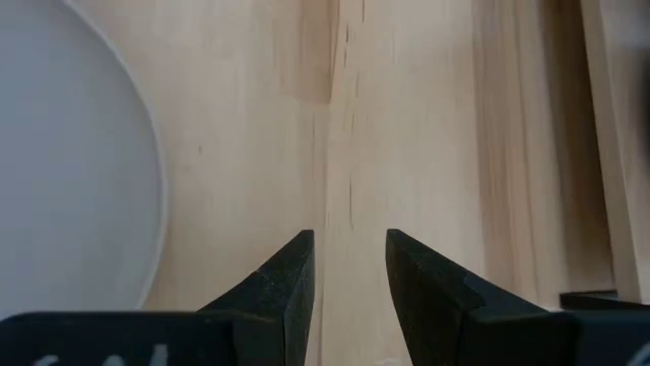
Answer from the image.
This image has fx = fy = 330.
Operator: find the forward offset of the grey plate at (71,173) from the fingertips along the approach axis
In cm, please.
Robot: About 2.7 cm.
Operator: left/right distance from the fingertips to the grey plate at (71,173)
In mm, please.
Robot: 111 mm to the left, approximately.
